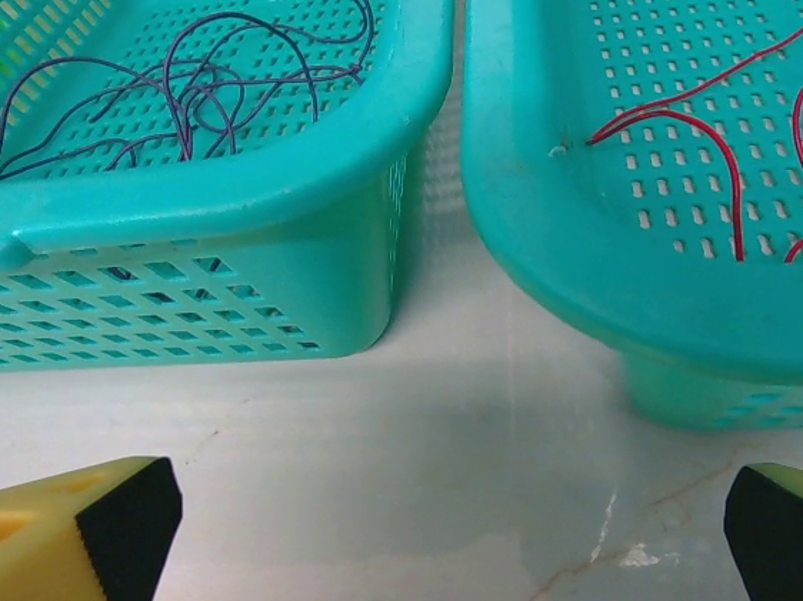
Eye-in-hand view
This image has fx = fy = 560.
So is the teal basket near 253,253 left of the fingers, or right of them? Left
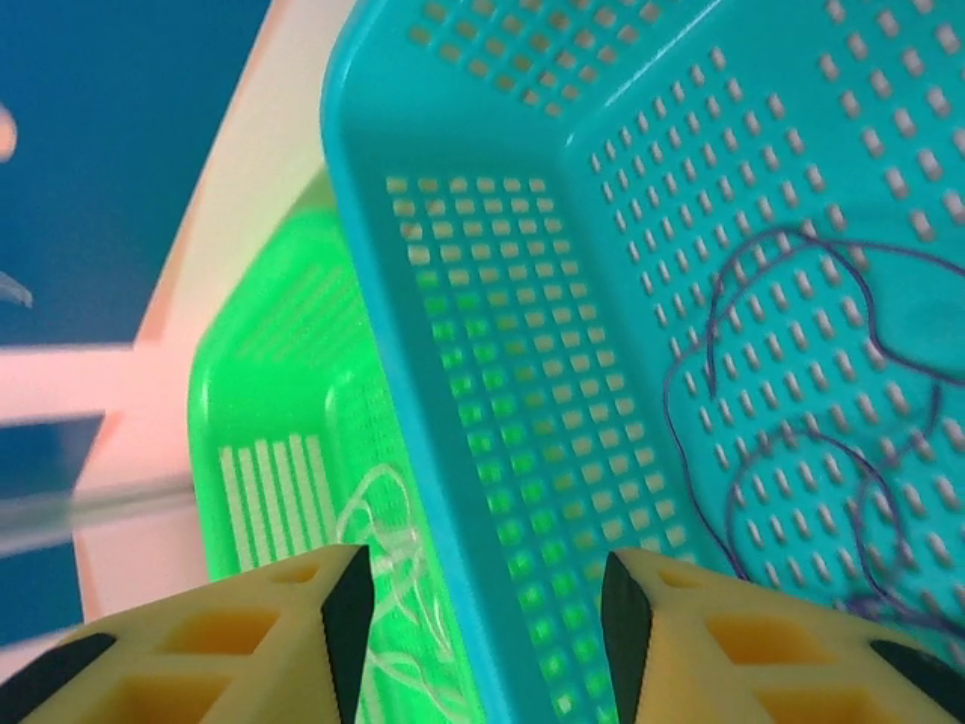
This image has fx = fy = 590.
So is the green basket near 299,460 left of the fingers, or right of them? Left
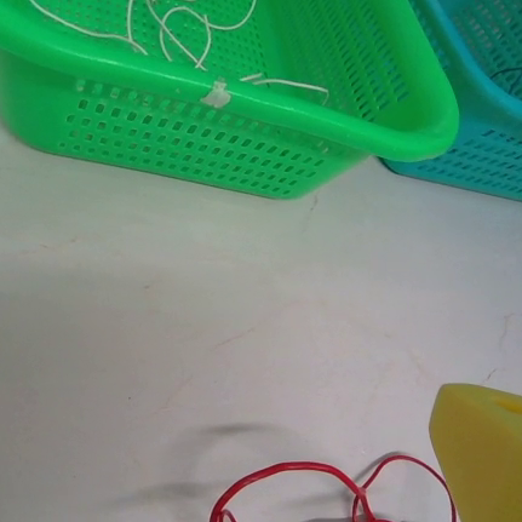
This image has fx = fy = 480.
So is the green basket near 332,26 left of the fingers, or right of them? Right
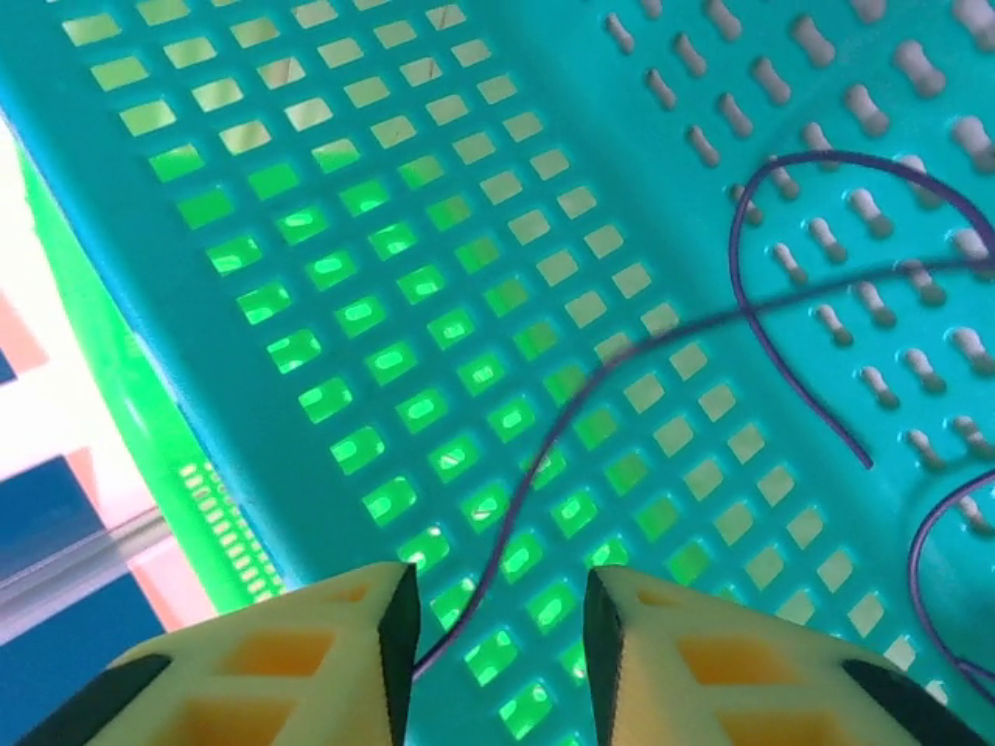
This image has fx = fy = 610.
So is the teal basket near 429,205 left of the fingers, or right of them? Left
